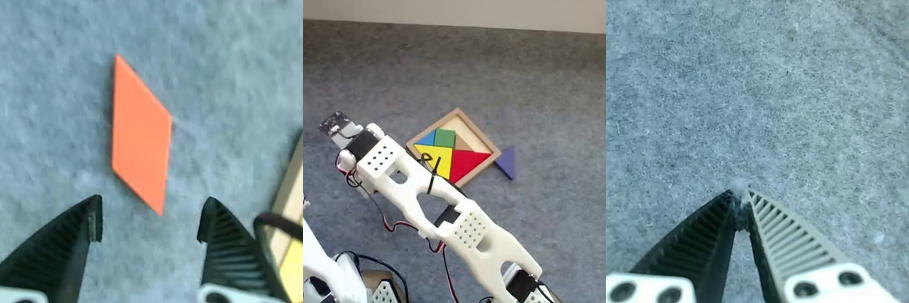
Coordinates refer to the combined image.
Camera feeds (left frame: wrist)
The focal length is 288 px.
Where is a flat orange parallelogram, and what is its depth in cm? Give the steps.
Location: (141, 133)
Edges: (112, 134), (171, 136)
Size in pixels = sqrt((171 - 112)^2 + (136 - 134)^2) = 59 px
Actual size ≈ 2.6 cm
Distance from the camera = focal length * actual size / size in pixels = 288 * 2.6 / 59 = 12.7 cm
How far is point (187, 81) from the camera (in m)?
0.13
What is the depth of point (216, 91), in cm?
12.8
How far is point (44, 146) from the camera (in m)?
0.14
